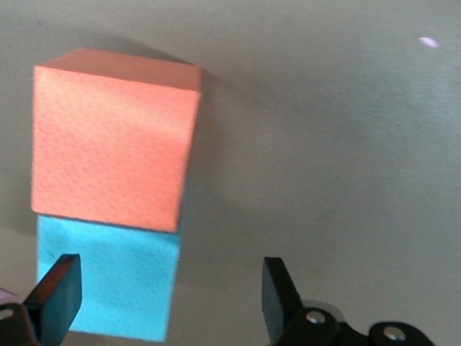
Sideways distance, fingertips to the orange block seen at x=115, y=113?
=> left 19 millimetres
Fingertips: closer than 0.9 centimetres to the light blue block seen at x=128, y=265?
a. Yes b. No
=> b.
